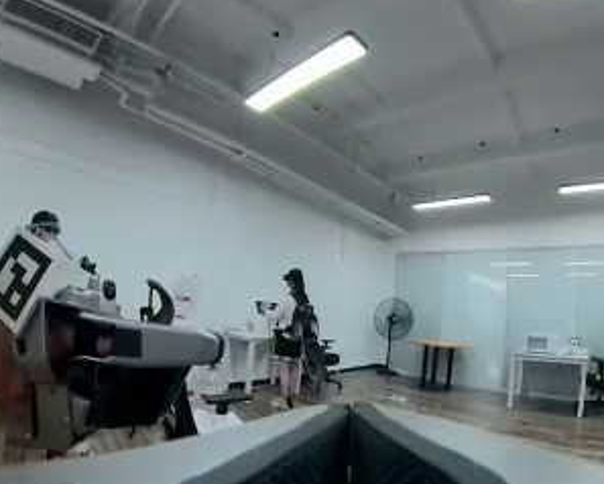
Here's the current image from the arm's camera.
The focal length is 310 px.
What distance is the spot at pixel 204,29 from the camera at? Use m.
about 2.788 metres

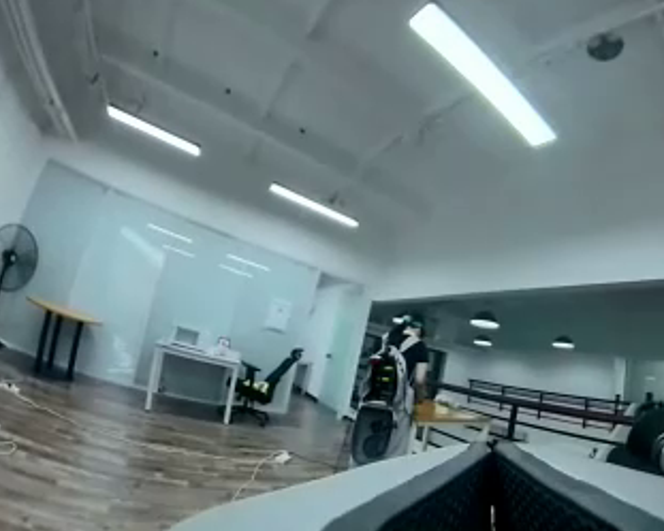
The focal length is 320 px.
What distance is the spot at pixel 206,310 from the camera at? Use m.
about 4.931 metres

